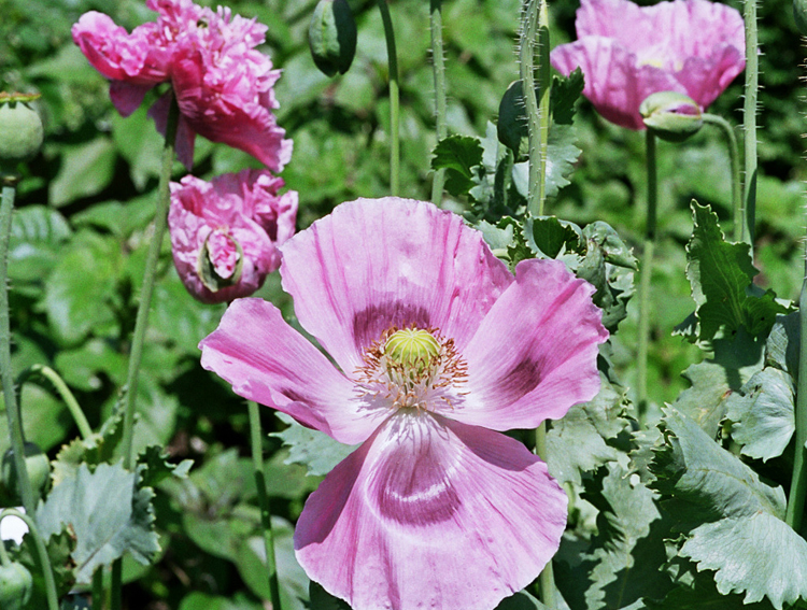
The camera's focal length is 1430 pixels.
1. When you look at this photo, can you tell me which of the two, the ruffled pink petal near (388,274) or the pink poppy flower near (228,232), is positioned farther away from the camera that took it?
the pink poppy flower
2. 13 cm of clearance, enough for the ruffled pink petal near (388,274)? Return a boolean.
true
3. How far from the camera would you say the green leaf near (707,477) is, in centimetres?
approx. 37.9 cm
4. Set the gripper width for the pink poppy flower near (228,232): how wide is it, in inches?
approx. 1.7 in
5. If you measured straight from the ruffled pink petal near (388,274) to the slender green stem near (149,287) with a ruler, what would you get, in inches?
approx. 3.8 in
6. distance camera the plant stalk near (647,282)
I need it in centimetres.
approx. 53.2 cm
